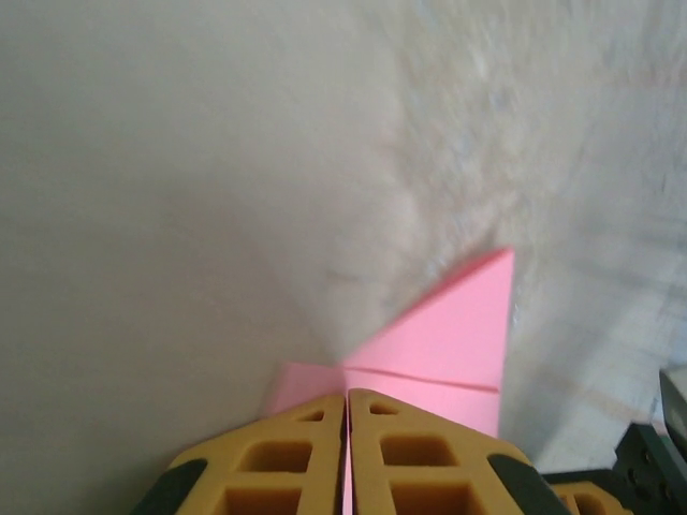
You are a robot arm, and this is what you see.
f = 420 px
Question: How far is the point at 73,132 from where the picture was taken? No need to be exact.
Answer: Depth: 46 millimetres.

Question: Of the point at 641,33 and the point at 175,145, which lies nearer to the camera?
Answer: I'd say the point at 175,145.

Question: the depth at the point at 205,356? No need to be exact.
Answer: The point at 205,356 sits about 66 millimetres away.

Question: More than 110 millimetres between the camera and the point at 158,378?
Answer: no

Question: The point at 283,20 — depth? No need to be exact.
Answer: That's 60 millimetres.

